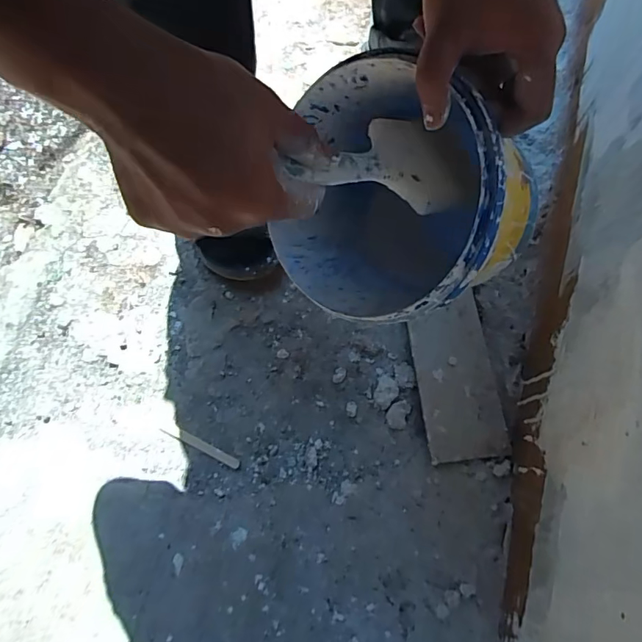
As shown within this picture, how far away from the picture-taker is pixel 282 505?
0.566m

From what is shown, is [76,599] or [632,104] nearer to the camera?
[632,104]

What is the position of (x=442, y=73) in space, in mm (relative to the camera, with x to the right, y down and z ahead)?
(64, -131, 235)

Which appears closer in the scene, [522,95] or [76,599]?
[522,95]

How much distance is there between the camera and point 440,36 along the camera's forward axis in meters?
0.227

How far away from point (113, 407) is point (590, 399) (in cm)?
54.0

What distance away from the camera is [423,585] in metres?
0.520

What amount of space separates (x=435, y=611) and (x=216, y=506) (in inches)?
10.37

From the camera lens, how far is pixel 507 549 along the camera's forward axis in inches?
20.00

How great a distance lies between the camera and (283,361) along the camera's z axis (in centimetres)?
62.1

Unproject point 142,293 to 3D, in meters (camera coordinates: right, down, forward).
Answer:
(-0.243, -0.040, 0.656)

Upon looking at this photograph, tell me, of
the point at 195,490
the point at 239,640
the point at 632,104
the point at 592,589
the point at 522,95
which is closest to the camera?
the point at 522,95

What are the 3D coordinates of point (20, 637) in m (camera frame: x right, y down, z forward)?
(-0.309, 0.325, 0.532)

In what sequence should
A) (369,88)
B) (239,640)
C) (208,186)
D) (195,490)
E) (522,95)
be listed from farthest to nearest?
(195,490), (239,640), (369,88), (522,95), (208,186)

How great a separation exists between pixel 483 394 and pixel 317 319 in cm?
23.2

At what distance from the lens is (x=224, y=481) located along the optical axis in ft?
1.911

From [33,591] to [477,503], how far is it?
1.601 feet

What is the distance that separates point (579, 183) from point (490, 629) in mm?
506

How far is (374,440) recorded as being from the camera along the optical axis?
583mm

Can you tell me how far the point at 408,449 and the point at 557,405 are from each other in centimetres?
18.1

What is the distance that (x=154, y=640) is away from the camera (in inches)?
20.68

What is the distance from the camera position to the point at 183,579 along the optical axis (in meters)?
0.540

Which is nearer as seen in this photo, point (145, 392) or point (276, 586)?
point (276, 586)
